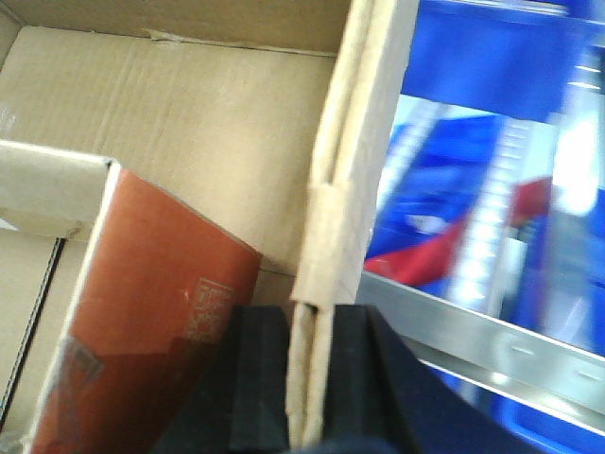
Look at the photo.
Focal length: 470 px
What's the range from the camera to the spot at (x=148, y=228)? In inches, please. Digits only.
4.6
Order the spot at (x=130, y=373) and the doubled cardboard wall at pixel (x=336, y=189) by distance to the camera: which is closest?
doubled cardboard wall at pixel (x=336, y=189)
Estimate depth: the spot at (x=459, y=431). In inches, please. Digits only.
2.7
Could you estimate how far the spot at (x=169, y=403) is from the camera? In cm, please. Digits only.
14.9
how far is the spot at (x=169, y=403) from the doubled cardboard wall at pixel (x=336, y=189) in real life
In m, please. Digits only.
0.100
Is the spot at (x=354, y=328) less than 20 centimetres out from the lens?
Yes.
